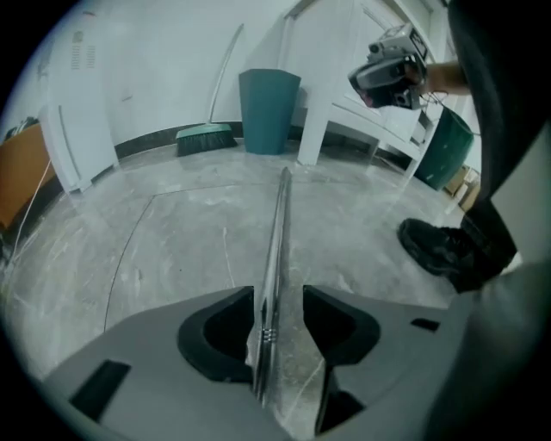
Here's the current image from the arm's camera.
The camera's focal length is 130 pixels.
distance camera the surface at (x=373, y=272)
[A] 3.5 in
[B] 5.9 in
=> B
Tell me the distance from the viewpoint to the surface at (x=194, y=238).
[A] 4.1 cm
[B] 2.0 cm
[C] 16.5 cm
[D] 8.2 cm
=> C
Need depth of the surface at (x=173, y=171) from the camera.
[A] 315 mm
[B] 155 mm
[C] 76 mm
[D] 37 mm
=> A
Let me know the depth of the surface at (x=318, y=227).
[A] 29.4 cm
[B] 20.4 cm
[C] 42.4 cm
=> B
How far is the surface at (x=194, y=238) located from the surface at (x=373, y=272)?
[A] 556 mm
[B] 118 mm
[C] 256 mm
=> C
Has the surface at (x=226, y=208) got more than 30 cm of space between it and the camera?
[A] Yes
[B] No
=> B
